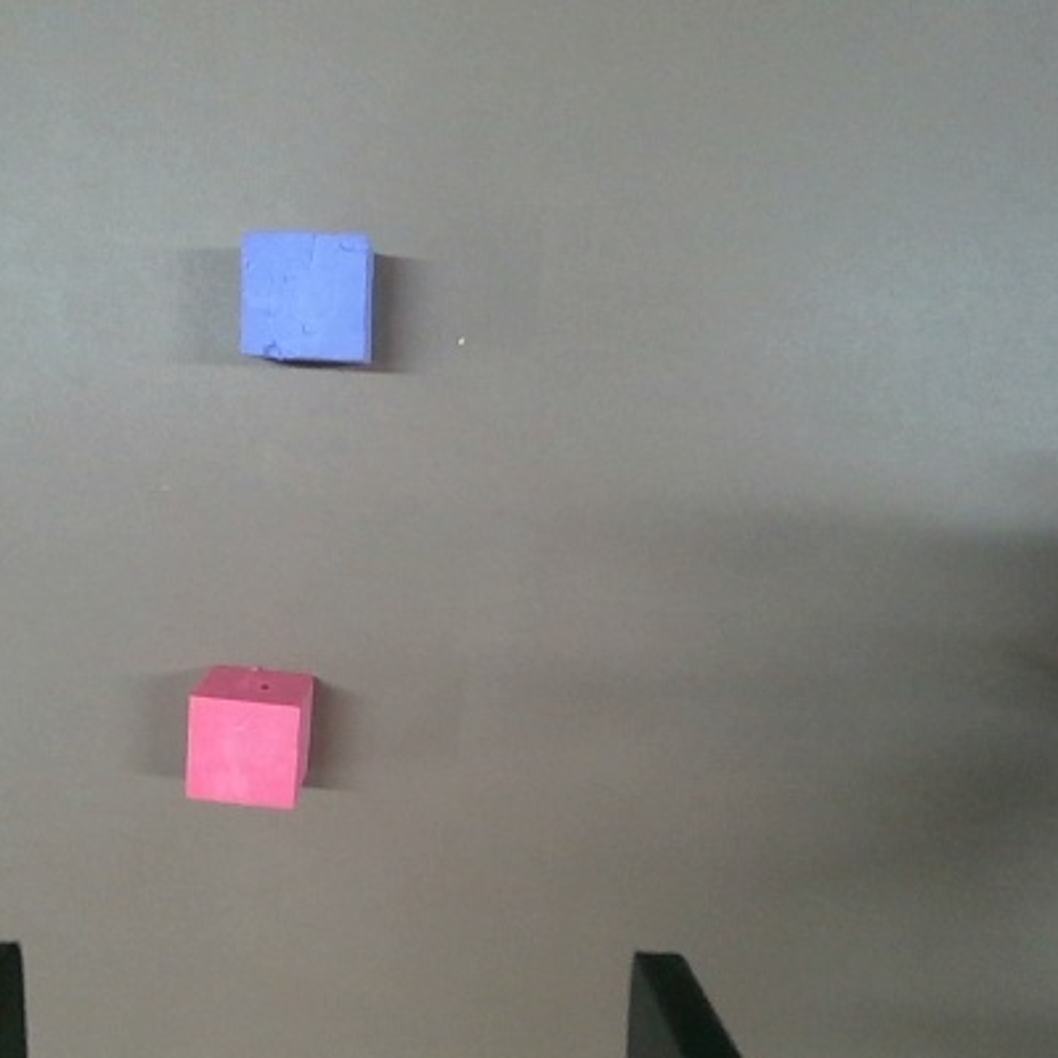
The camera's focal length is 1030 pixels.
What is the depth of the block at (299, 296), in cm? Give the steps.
Physical size ≈ 6.3 cm
Opposite edges: (242, 296), (372, 296)
Apparent size = 372 - 242 = 130 px
Depth = focal length × physical size / apparent size = 1030 × 6.3 / 130 = 49.9 cm
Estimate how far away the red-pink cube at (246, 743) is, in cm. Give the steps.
Physical size ≈ 7.6 cm
Opposite edges: (240, 804), (255, 670)
Apparent size = √((255 - 240)² + (804 - 670)²) = 135 px
Depth = focal length × physical size / apparent size = 1030 × 7.6 / 135 = 58.0 cm
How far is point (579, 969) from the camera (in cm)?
63.7
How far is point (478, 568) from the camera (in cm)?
58.5
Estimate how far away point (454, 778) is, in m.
0.61
